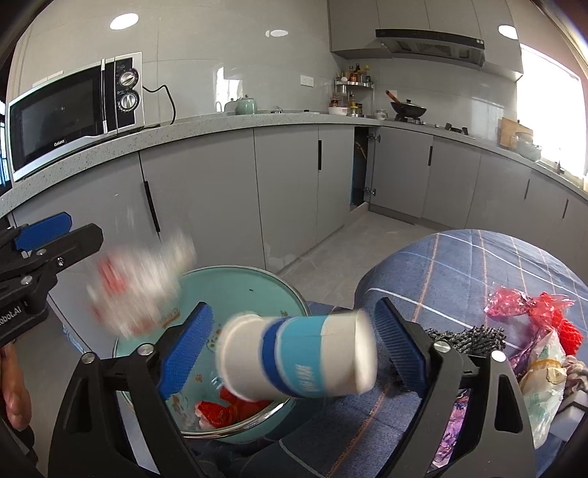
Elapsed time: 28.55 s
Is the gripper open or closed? Closed around an object
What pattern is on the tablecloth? It has a checked pattern of thin lines.
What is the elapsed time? The elapsed time is 28.55 s.
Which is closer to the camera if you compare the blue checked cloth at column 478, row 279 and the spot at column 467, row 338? The spot at column 467, row 338.
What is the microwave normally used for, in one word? Heating
